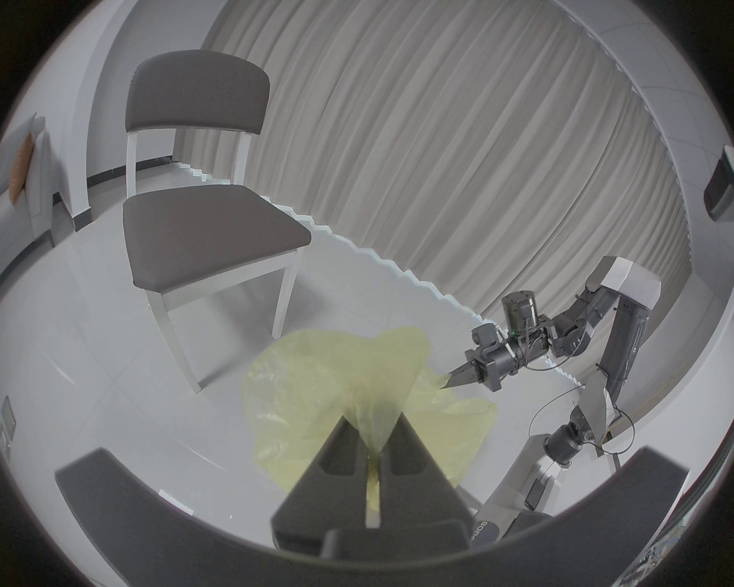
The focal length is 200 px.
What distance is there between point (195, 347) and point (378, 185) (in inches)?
53.68

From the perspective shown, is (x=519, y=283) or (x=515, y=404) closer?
(x=515, y=404)

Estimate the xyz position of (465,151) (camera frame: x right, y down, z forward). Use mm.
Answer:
(634, -936, 1031)

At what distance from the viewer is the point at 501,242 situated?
4.185ft

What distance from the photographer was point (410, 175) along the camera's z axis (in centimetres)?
121.3

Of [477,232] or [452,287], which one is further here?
[452,287]

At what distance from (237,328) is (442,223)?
1359 millimetres

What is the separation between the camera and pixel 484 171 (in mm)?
1072

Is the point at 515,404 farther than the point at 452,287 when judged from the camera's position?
No

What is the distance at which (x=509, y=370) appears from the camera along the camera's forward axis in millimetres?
258

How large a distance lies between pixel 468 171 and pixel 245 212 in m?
1.294

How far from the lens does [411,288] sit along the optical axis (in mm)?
1454

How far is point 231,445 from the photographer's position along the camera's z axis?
1.237 feet

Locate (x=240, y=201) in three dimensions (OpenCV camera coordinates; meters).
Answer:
(-0.331, -0.240, 0.426)

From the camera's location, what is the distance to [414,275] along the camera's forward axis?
158.9 centimetres

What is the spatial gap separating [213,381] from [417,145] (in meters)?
1.572

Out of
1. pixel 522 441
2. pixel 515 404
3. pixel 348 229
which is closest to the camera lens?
pixel 522 441

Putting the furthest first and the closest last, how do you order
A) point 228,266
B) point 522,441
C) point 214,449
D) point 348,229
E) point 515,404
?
1. point 348,229
2. point 515,404
3. point 522,441
4. point 214,449
5. point 228,266

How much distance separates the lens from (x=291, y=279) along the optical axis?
1.746 feet

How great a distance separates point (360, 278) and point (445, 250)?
0.690m

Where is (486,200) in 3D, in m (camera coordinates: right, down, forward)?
(0.810, -0.642, 1.151)

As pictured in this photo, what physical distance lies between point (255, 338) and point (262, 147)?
1.439m

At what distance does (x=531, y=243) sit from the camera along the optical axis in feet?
3.954
